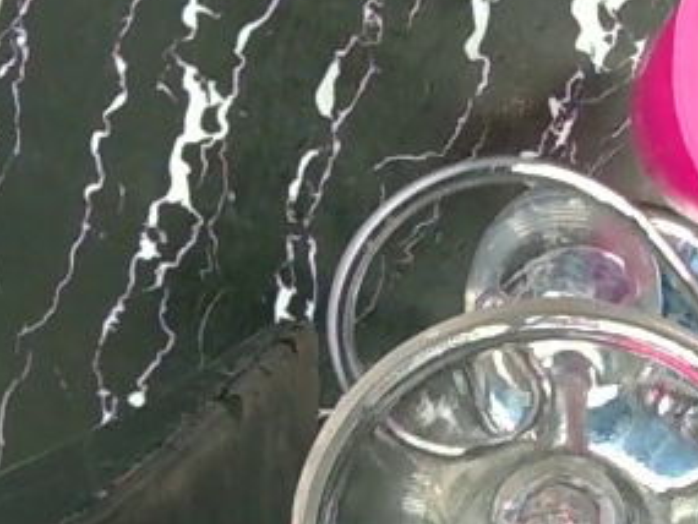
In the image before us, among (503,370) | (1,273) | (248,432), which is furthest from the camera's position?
(1,273)

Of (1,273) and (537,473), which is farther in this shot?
(1,273)

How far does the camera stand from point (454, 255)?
1.612 feet

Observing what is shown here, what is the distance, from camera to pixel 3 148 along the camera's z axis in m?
0.515

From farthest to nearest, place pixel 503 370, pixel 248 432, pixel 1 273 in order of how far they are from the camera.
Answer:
pixel 1 273, pixel 503 370, pixel 248 432

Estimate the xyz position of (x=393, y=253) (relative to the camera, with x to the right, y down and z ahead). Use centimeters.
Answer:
(2.3, -0.4, 49.6)

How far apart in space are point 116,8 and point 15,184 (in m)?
0.091

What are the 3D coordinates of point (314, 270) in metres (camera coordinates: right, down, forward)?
(-0.013, 0.004, 0.508)

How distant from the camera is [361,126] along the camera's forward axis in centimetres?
50.3

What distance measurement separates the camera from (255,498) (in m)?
0.121

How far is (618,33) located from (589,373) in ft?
1.264

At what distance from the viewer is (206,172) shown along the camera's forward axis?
509mm

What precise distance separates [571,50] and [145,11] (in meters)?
0.196

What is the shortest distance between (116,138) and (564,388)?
40.0 cm

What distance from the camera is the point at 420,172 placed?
50.3 centimetres

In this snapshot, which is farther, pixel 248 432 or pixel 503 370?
pixel 503 370

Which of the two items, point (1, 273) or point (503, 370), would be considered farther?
point (1, 273)

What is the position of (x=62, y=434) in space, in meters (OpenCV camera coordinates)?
(-0.126, 0.078, 0.522)

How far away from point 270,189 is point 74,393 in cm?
12.8

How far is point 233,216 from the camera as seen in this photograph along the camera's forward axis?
510 mm

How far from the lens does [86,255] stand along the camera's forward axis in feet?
1.692

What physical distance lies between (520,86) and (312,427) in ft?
1.236

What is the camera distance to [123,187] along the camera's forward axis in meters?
0.512
